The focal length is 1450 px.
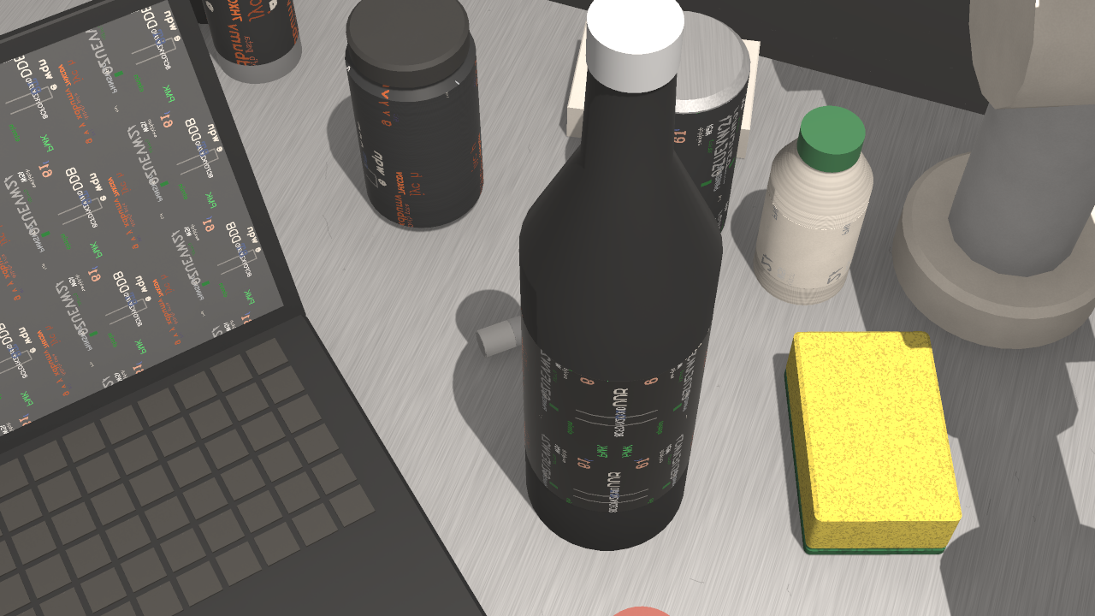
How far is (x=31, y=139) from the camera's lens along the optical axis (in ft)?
2.068

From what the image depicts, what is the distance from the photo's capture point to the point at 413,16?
69.6 centimetres

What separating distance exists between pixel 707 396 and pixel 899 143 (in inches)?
7.97

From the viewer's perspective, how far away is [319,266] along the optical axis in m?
0.766

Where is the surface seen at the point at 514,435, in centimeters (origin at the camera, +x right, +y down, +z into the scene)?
(-1.6, 6.2, 70.8)

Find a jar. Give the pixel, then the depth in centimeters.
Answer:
(416,108), 69.6 centimeters

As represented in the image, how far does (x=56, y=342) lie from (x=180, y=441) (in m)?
0.073

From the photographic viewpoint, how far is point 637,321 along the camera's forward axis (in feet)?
1.702

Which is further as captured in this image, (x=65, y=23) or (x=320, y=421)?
(x=320, y=421)

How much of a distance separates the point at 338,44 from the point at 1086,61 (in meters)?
0.441

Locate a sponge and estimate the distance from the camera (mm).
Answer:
(870,444), 662 mm

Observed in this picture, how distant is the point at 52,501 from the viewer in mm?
674

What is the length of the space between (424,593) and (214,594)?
0.094 metres

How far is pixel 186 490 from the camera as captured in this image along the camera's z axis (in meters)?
0.678

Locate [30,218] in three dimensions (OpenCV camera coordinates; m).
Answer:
(-0.230, -0.040, 0.645)

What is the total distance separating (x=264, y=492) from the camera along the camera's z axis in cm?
67.7

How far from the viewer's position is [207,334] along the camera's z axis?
0.713m

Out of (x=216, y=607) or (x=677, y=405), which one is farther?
(x=216, y=607)

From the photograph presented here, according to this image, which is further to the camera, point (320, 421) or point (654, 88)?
point (320, 421)
